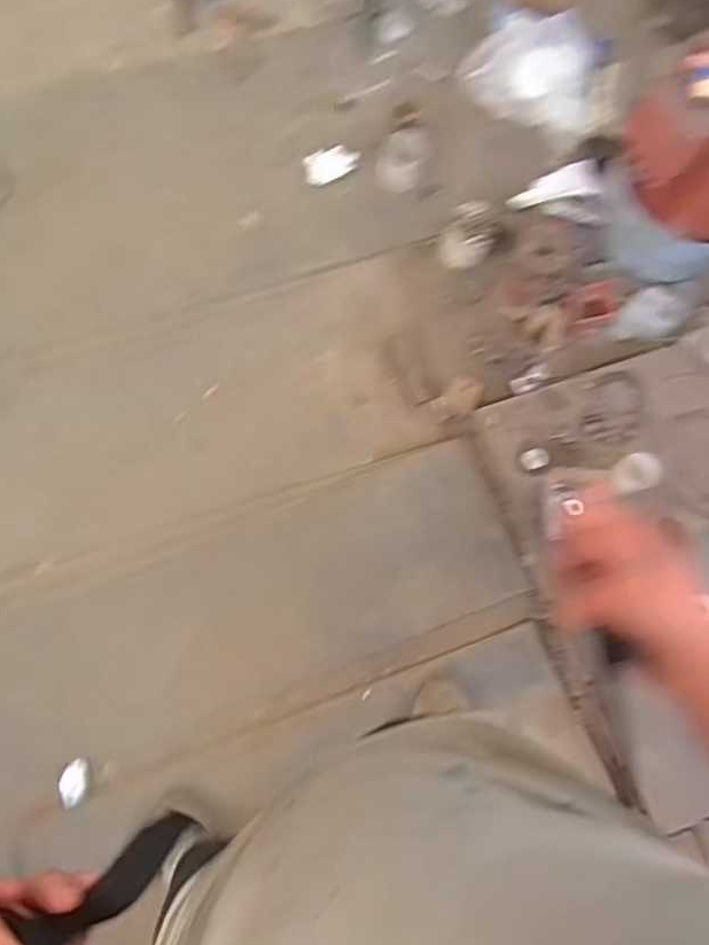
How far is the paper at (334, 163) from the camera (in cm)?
176.4
